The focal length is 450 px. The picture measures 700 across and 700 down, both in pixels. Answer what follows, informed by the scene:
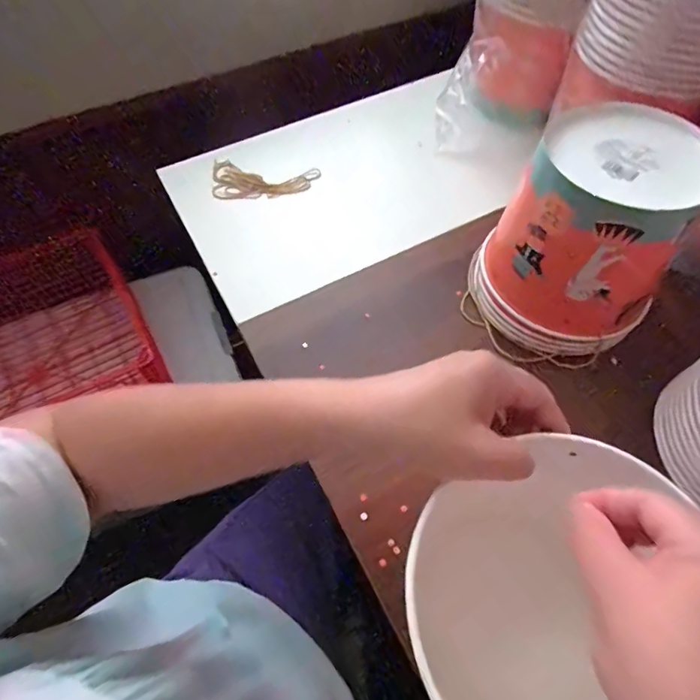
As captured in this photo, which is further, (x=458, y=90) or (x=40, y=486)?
(x=458, y=90)

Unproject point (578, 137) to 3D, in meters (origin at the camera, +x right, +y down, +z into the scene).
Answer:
(0.182, -0.169, 0.357)

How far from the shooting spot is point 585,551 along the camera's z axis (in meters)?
0.193

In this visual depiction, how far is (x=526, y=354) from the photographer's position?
0.428 m

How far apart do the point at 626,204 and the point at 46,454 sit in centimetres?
40.1

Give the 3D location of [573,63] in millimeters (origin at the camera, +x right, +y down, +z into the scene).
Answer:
(236, -303, 475)

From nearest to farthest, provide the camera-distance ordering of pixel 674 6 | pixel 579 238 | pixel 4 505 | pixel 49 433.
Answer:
pixel 4 505 < pixel 49 433 < pixel 579 238 < pixel 674 6

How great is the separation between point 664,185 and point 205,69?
0.625m

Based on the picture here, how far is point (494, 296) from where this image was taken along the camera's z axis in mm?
428

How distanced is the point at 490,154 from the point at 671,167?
0.352m

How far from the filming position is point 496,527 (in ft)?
1.149

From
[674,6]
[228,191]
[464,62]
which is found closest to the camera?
[674,6]

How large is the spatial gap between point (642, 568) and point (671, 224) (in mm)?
249

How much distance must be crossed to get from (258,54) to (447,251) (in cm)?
46.8

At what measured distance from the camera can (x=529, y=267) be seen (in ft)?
1.255

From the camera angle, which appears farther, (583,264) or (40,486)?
(583,264)

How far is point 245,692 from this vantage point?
1.020 feet

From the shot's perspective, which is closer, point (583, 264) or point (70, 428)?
point (70, 428)

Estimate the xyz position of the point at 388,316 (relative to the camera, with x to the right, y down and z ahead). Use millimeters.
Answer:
(42, -36, 484)

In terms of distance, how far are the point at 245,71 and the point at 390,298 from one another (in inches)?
19.02

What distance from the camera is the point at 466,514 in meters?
0.353

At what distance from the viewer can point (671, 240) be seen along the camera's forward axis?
1.082 ft

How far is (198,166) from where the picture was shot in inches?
22.56
